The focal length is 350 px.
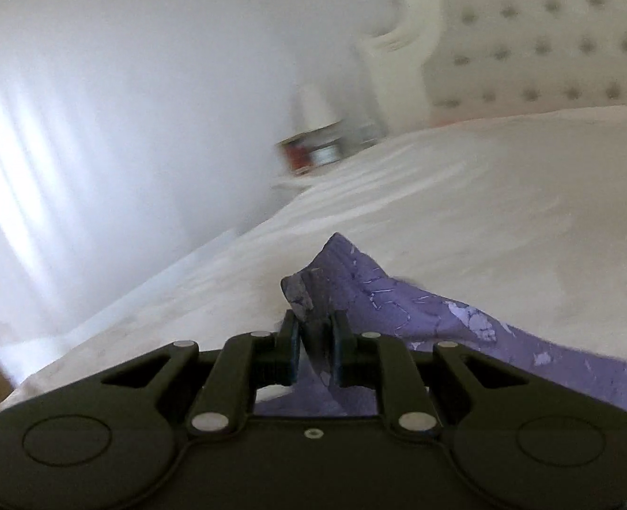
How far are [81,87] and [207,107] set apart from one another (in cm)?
59.7

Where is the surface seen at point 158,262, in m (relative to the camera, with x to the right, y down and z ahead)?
(-0.687, 0.038, 1.446)

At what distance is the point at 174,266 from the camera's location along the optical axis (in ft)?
4.901

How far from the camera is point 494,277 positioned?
50.5 centimetres

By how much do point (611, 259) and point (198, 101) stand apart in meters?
1.582

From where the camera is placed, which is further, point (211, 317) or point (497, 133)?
point (497, 133)

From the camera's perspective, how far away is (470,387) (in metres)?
0.067

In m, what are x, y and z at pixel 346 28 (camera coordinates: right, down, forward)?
(0.148, -1.016, 1.334)

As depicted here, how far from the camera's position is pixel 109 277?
1316 mm

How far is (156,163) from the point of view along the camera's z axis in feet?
4.465

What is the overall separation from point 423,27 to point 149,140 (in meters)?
1.202

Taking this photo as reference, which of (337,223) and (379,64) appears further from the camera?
(379,64)

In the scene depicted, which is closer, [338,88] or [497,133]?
[497,133]

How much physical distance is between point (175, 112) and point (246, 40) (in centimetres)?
52.9

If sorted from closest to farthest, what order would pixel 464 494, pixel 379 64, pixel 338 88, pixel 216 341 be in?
pixel 464 494
pixel 216 341
pixel 379 64
pixel 338 88

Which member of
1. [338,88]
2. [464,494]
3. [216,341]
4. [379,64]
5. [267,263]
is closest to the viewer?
[464,494]

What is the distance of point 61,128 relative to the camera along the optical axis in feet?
3.511

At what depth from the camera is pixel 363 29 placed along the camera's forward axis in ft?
4.222

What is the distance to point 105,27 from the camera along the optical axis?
42.02 inches

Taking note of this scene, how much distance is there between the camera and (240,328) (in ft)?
2.039

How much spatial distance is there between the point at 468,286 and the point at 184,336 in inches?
20.92

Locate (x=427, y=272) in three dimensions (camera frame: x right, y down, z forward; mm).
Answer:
(196, 32, 581)

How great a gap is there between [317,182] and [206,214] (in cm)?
65.3
